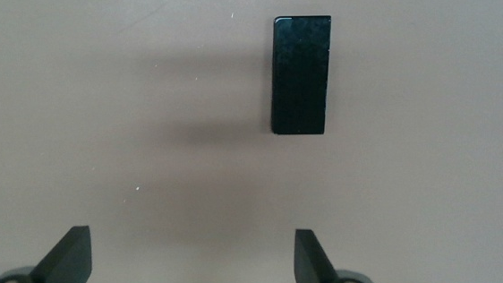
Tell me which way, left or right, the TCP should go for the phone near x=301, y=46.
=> Right, judging by the image.
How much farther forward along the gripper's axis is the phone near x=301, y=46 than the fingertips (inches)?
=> 11.4 inches forward.
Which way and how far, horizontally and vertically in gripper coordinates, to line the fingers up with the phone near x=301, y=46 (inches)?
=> Go 4.7 inches right and 4.3 inches up.
